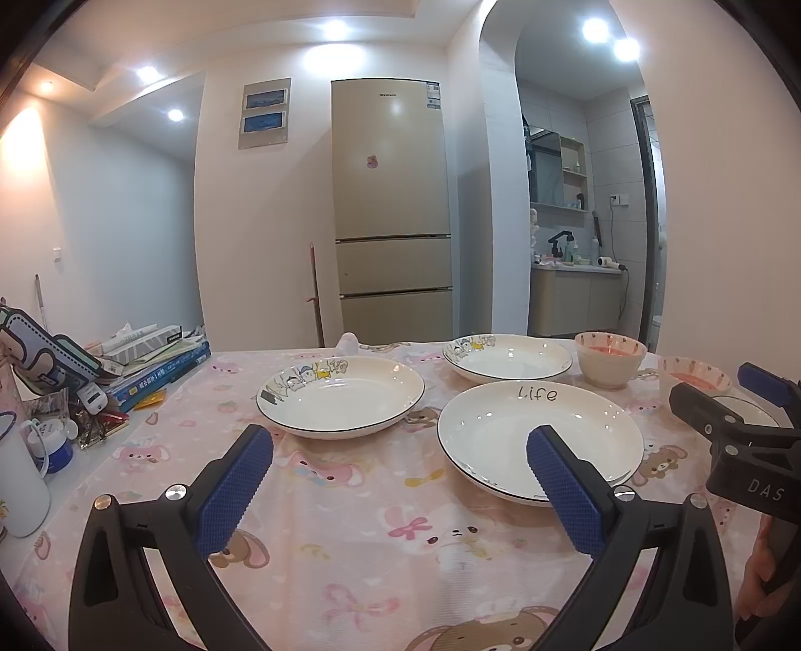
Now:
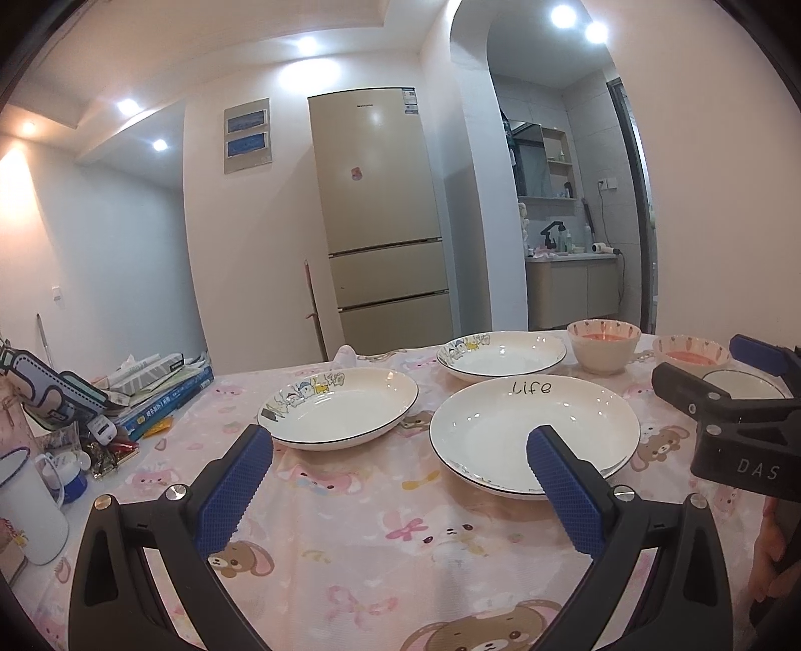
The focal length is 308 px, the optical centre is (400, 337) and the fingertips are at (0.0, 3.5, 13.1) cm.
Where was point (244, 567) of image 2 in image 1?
[236, 557]
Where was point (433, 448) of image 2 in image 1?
[441, 446]
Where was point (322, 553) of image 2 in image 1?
[321, 547]
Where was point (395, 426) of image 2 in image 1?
[399, 421]
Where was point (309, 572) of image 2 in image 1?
[306, 567]
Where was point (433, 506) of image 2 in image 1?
[436, 505]
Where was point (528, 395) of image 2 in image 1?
[534, 401]
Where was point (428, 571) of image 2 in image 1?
[431, 572]
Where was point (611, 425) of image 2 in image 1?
[614, 439]
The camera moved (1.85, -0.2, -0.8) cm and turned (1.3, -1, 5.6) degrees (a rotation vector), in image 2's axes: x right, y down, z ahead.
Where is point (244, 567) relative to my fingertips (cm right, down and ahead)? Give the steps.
In image 1: (236, 557)
Lens distortion: too large to triangulate
Depth by eye ≈ 15.6 cm
Right of the camera ≈ -11.4 cm
Down from the camera ≈ 16.8 cm
From the fingertips = (right, down, depth) − fingertips = (-11.4, 16.8, 15.6) − (0.0, 3.5, 13.1) = (-11.4, 13.3, 2.5) cm
Would the fingertips close on that exact spot? no
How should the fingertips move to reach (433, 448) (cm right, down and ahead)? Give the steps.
In image 1: (441, 446)
Lens distortion: small
Without the rotation = (441, 446) rotated by (-1.3, 1, -5.6) degrees = (458, 449)
Disparity in x = 458 − 433 = 25 px
Pixels from centre = 458 − 400 = 58 px
Depth = (focal length × move right − pixels from centre × move ahead) / disparity = (308 × 1.85 − 58 × (-0.8)) / 25 = (569.8 − (-46.4)) / 25 = 616.2 / 25 = 24.6 cm
Right of the camera ≈ 2.8 cm
Down from the camera ≈ 9.2 cm
From the fingertips = (right, down, depth) − fingertips = (2.8, 9.2, 24.6) − (0.0, 3.5, 13.1) = (2.8, 5.7, 11.5) cm
Would the fingertips close on that exact spot? no
